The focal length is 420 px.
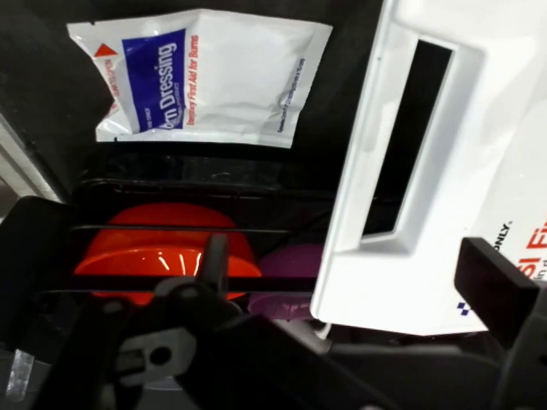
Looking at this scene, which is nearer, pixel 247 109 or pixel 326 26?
pixel 326 26

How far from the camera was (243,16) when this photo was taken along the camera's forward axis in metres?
0.225

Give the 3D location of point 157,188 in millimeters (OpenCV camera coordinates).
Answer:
(-80, -11, 287)

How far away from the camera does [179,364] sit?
0.374 feet

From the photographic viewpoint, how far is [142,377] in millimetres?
101

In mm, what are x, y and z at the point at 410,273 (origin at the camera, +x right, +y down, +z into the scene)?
(77, 38, 235)

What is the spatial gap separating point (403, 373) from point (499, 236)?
0.166m

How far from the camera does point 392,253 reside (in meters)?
0.232

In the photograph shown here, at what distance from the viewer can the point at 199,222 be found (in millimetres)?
290

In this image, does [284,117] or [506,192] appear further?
[284,117]

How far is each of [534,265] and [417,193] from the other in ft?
0.279

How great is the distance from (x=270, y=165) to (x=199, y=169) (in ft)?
0.174

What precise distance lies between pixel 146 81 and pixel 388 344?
0.373 metres

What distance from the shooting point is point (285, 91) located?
0.274m

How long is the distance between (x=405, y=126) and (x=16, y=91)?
26.8 cm

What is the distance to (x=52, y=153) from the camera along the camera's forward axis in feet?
1.062

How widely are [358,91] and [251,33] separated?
0.283ft

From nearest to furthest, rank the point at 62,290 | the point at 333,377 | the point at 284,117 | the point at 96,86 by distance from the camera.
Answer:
the point at 333,377 < the point at 62,290 < the point at 96,86 < the point at 284,117

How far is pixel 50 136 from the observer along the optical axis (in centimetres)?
30.6

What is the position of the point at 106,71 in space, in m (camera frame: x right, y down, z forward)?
(-0.088, -0.071, 0.219)

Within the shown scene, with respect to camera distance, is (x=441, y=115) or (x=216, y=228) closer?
(x=441, y=115)

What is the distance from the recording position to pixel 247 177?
0.297m

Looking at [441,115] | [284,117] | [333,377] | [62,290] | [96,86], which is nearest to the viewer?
[333,377]
